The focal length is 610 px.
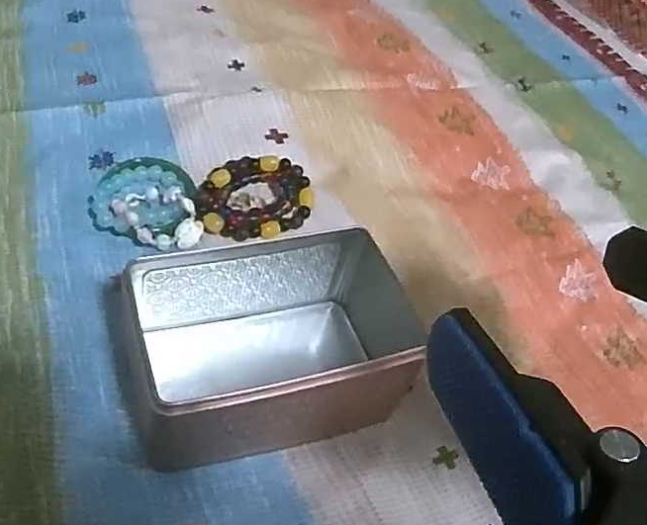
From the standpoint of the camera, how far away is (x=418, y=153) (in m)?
0.525

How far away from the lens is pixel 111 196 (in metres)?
0.415

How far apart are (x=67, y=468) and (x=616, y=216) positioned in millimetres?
493

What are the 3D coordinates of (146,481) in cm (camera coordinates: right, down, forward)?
(-8.4, 11.5, 29.0)

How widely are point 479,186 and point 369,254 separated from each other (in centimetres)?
20.4

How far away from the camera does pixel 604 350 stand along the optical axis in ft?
1.376

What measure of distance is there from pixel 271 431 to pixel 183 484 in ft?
0.174

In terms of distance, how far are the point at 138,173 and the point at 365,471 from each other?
268mm

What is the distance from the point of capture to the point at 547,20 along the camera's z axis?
82.1cm

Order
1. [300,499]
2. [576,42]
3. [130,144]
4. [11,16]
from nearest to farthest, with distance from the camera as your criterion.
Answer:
[300,499] < [130,144] < [11,16] < [576,42]

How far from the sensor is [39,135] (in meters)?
0.434

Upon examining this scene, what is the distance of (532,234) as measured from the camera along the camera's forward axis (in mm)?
488

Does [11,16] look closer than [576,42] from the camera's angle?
Yes

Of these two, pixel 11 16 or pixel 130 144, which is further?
pixel 11 16

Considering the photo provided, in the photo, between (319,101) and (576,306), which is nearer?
(576,306)

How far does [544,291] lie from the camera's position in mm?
449

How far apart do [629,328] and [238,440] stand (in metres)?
0.316

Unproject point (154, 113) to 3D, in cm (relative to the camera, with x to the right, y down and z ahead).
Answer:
(-13.9, -12.3, 47.9)

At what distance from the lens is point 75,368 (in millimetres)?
321

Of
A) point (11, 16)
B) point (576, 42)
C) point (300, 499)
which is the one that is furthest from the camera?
point (576, 42)

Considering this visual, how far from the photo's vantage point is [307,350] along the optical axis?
1.208ft

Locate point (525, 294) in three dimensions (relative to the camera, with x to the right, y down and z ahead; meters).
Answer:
(0.153, 0.028, 0.443)

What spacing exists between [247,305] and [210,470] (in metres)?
0.107
